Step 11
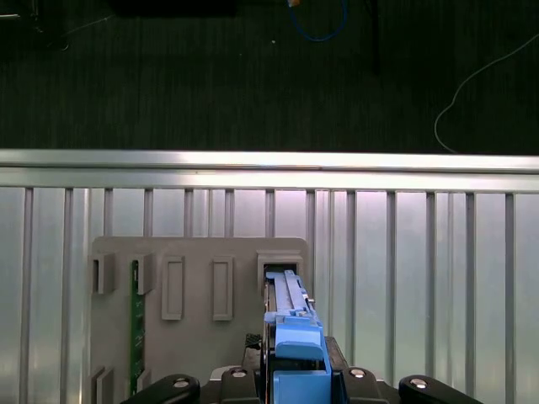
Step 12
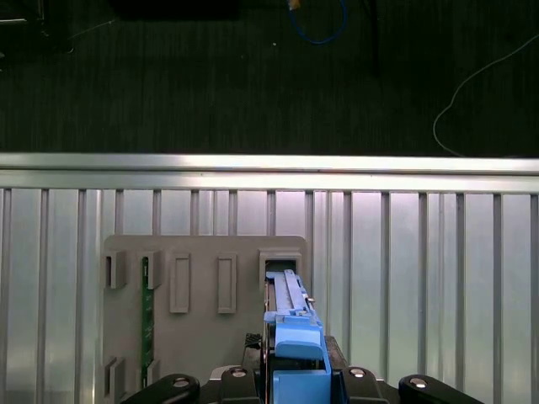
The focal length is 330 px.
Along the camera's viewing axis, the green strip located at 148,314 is 32 centimetres out.
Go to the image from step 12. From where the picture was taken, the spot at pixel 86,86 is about 118 centimetres away.
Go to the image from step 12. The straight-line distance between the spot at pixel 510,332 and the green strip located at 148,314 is 37 centimetres.
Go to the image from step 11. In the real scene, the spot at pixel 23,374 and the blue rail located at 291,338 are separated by 34 centimetres, point to point.
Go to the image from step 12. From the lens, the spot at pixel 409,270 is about 35 centimetres away.
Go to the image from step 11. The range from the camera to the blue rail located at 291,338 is 12 centimetres.
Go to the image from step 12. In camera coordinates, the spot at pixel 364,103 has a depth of 118 centimetres.
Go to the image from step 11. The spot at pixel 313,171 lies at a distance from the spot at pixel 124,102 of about 104 centimetres.
